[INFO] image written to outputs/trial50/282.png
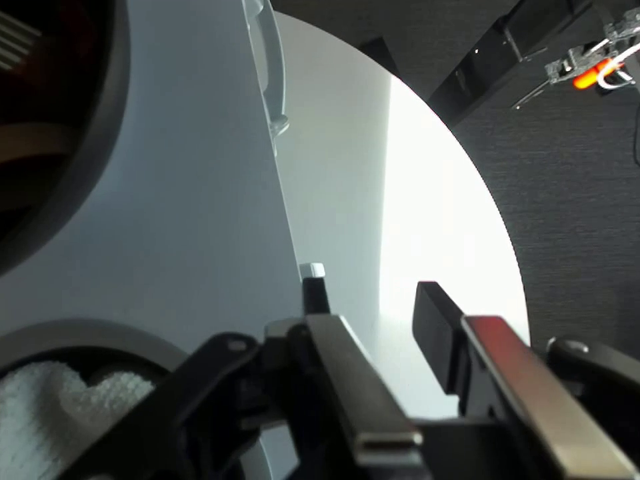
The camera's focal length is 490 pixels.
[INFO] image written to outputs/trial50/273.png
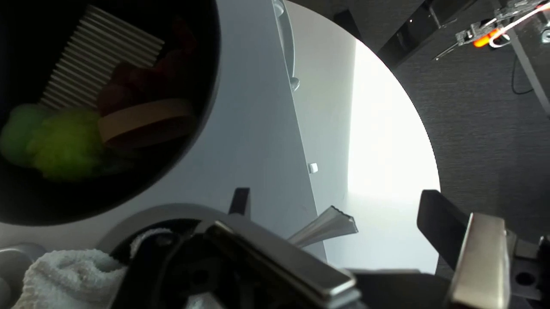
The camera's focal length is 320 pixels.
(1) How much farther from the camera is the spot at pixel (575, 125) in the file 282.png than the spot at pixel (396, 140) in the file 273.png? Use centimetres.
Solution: 84.2
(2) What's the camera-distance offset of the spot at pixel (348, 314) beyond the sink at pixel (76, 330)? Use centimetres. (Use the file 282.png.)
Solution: 45.3
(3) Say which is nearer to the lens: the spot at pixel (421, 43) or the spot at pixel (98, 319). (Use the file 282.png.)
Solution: spot at pixel (98, 319)
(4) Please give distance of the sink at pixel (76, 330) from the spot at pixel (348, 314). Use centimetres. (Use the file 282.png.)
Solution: 47.9
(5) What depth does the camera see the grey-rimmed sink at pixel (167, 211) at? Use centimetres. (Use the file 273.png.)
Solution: 23.9
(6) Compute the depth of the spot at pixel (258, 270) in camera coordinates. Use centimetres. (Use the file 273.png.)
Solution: 9.0
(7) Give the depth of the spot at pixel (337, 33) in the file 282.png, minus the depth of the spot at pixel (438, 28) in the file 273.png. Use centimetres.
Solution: 67.8
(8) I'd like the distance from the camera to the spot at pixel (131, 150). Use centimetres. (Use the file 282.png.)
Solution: 21.1
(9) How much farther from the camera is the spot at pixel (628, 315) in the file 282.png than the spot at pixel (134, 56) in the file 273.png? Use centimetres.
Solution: 129.7
